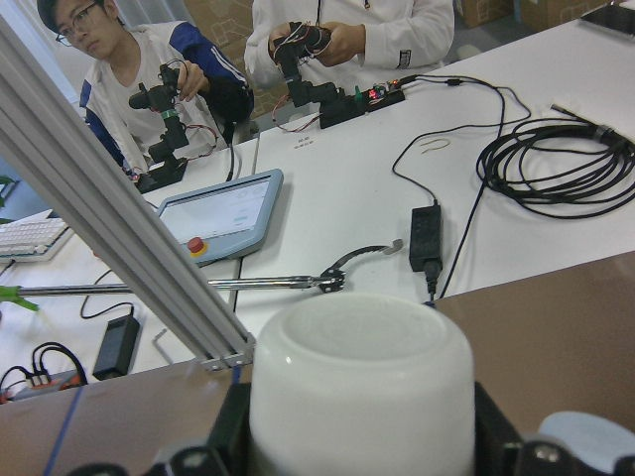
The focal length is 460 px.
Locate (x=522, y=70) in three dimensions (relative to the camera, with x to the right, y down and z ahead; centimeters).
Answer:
(39.6, -32.7, 91.0)

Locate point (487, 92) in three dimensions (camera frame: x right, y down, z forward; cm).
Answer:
(32.4, -28.1, 90.3)

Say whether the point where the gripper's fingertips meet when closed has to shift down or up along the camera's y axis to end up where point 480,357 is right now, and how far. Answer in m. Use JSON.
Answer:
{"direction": "down", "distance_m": 0.063}

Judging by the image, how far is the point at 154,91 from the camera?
106.7cm

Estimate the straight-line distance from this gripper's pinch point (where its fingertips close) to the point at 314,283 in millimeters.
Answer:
524

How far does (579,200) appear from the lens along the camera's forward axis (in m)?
0.64

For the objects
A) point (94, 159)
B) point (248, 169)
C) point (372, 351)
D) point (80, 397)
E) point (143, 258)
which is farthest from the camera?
point (248, 169)

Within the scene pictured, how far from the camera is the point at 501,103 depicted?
2.831 ft

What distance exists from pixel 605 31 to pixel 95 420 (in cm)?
110.2

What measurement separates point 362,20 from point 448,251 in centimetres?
85.9

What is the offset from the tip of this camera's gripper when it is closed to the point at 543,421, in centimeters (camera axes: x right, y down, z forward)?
(17.8, 10.0, 23.2)

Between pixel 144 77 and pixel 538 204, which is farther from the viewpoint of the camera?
pixel 144 77

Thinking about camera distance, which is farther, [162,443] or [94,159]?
[162,443]

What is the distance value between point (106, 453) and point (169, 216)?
0.52 metres

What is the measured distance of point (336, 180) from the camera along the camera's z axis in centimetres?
88.1

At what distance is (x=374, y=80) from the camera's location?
1.32 metres

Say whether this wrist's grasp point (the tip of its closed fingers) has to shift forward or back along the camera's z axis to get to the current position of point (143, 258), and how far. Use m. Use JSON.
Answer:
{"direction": "forward", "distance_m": 0.272}

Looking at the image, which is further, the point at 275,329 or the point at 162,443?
the point at 162,443

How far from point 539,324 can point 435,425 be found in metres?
0.41

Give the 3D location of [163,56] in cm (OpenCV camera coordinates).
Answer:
(-47.5, -53.3, 136.2)

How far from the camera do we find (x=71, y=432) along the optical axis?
582mm

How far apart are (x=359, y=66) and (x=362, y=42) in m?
0.07

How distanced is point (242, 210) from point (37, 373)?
0.43m

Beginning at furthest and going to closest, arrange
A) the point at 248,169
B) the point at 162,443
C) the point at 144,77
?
1. the point at 144,77
2. the point at 248,169
3. the point at 162,443

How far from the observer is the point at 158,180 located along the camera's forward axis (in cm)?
112.6

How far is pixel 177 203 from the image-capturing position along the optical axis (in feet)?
3.23

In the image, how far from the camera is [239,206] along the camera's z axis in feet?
2.89
